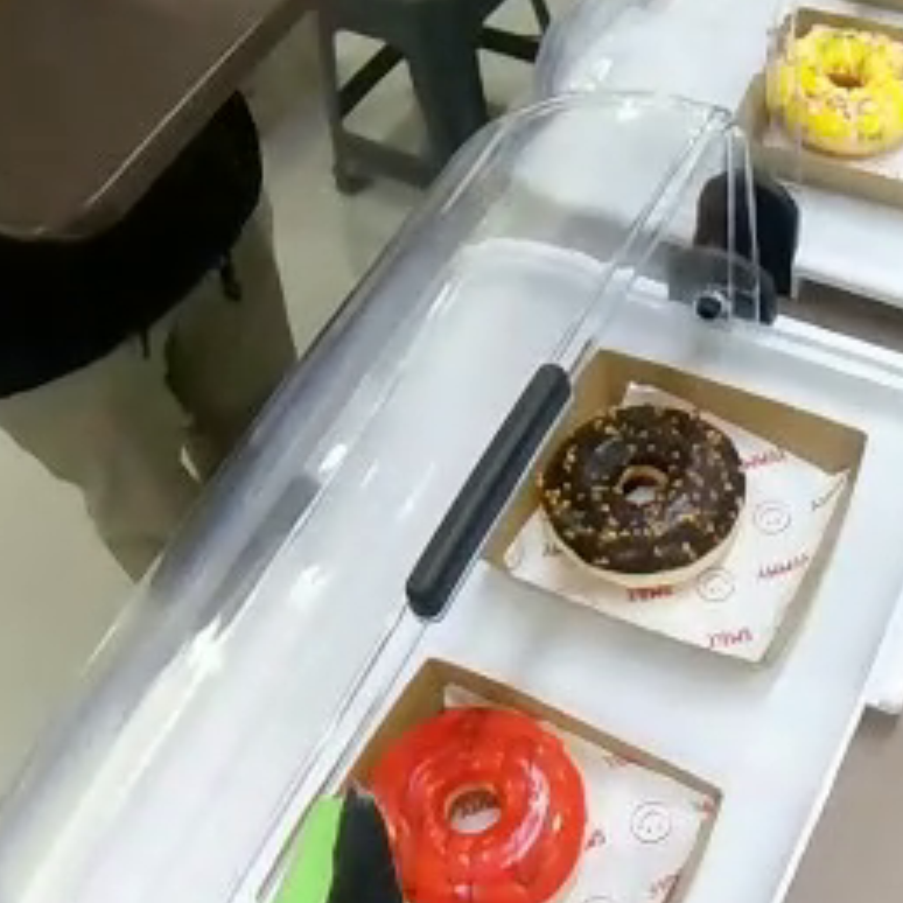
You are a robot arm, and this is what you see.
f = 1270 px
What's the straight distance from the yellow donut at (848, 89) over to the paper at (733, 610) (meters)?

0.387 meters

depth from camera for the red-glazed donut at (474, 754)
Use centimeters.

52.0 centimeters

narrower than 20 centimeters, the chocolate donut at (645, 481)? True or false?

True

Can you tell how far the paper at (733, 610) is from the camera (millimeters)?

581 millimeters

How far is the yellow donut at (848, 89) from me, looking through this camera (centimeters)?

79.6 centimeters

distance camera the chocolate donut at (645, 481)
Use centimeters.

60.5 centimeters

